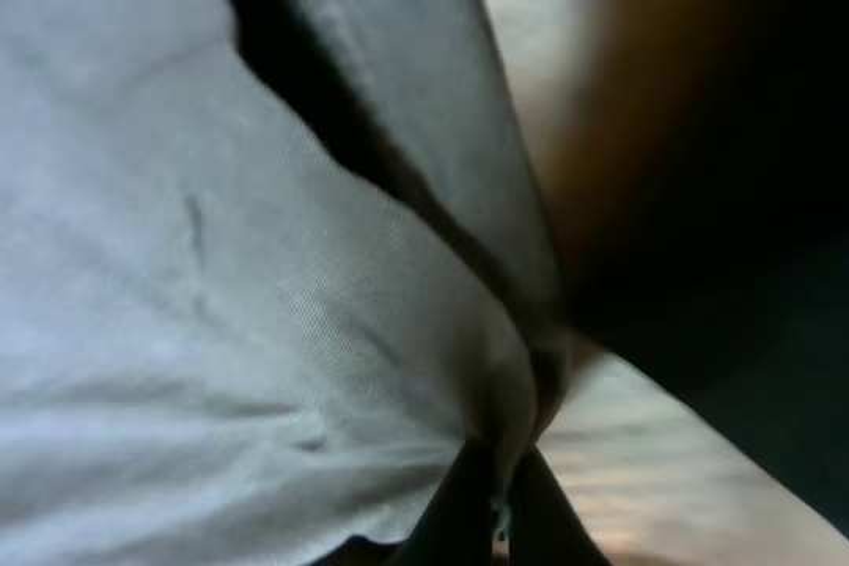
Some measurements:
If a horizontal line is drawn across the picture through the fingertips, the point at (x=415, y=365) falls above it.
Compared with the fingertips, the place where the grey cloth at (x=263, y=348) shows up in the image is higher.
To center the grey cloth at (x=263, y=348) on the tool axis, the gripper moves 4.5 centimeters left and 1.8 centimeters up.
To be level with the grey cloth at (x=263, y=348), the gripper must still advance 1.2 centimeters.
